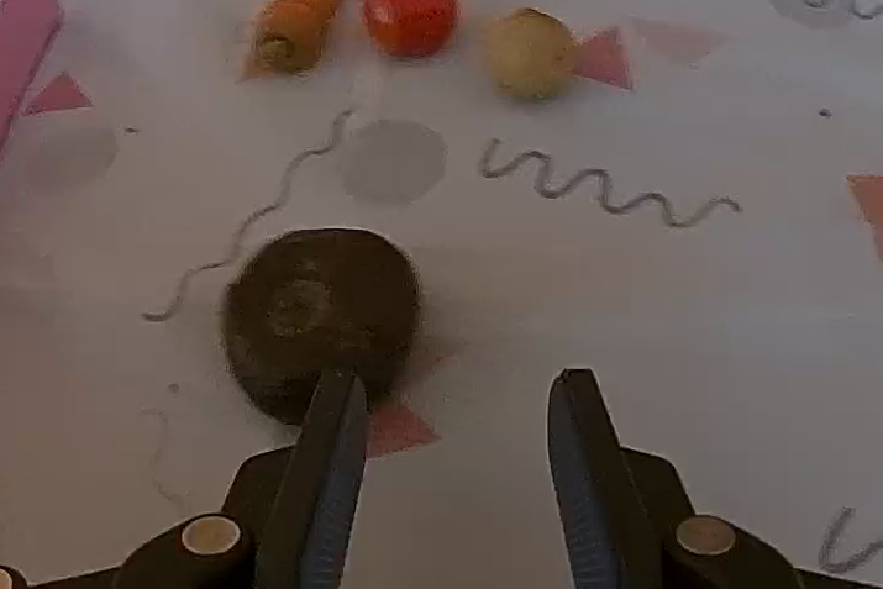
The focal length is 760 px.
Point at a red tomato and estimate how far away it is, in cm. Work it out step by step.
Location: (406, 3)
Edge pixels: (363, 12), (456, 12)
Size in the image = 456 - 363 = 93 px
Physical size ≈ 2.8 cm
Distance = focal length * physical size / size in the image = 760 * 2.8 / 93 = 22.9 cm
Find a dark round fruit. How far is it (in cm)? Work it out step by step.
Location: (324, 298)
Edge pixels: (225, 346), (418, 294)
Size in the image = sqrt((418 - 225)^2 + (346 - 294)^2) = 200 px
Physical size ≈ 4.2 cm
Distance = focal length * physical size / size in the image = 760 * 4.2 / 200 = 16.0 cm
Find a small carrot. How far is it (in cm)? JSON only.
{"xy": [289, 36], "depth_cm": 22.5}
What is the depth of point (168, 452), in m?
0.153
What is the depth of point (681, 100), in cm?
20.6
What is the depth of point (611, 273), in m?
0.172
